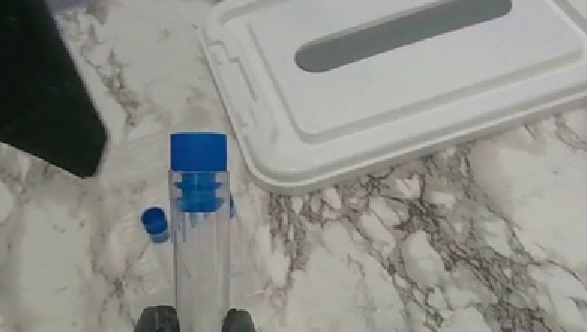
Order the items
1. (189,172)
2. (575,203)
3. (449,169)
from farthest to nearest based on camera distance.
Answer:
(449,169) > (575,203) > (189,172)

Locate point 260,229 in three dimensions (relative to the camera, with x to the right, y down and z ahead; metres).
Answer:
(-0.022, 0.042, 0.430)

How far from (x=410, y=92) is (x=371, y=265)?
136mm

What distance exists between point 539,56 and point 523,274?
0.17 metres

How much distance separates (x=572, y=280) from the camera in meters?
0.39

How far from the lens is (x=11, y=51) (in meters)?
0.16

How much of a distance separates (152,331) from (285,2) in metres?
0.47

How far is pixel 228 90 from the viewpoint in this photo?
1.641 feet

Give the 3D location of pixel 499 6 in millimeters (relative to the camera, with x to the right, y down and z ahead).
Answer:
(155, -119, 528)

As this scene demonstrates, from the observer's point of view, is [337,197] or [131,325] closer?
[131,325]

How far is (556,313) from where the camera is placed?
373mm

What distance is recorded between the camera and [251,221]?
1.425 ft

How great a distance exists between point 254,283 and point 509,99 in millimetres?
214

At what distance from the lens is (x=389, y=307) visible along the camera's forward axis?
0.38 m

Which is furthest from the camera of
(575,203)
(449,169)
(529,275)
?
(449,169)

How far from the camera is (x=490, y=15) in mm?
522

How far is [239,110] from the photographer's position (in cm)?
48.4

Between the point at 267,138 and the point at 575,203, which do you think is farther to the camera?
the point at 267,138

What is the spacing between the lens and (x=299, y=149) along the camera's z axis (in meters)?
0.46

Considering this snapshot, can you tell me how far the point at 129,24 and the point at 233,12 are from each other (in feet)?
0.33

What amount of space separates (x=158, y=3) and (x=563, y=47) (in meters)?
0.34

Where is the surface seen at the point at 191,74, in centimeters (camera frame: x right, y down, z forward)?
(-8.4, -7.4, 53.8)
